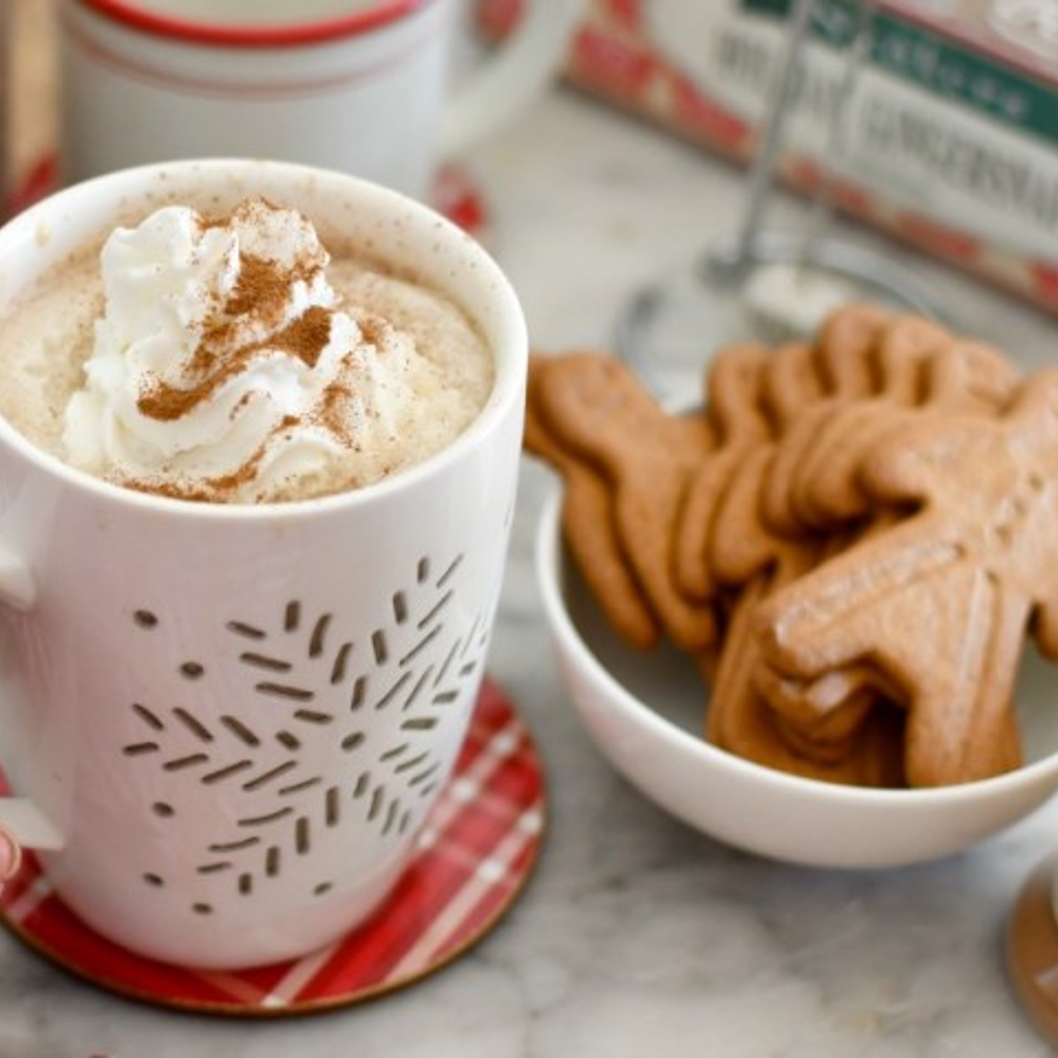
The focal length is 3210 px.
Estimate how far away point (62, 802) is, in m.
0.54
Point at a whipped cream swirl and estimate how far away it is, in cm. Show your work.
Position in the image: (230, 363)
Endpoints: (89, 358), (407, 358)
Apparent span = 407 - 89 = 318 px
Real span ≈ 5.0 cm
Distance from the camera = focal length * real span / apparent span = 3210 * 5.0 / 318 = 50.5 cm
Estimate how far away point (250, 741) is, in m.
0.51
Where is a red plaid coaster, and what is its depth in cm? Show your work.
Position in the image: (374, 950)
Endpoints: (25, 942), (537, 849)
Apparent span = sqrt((537 - 25)^2 + (942 - 849)^2) = 520 px
Real span ≈ 9.2 cm
Distance from the camera = focal length * real span / apparent span = 3210 * 9.2 / 520 = 56.8 cm
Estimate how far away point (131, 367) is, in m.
0.51
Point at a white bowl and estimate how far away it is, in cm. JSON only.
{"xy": [805, 807], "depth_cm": 54.3}
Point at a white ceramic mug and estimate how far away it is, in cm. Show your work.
Position in the image: (226, 619)
Endpoints: (219, 964), (239, 162)
Apparent span = sqrt((239 - 219)^2 + (964 - 162)^2) = 802 px
Real span ≈ 12.8 cm
Distance from the camera = focal length * real span / apparent span = 3210 * 12.8 / 802 = 51.2 cm
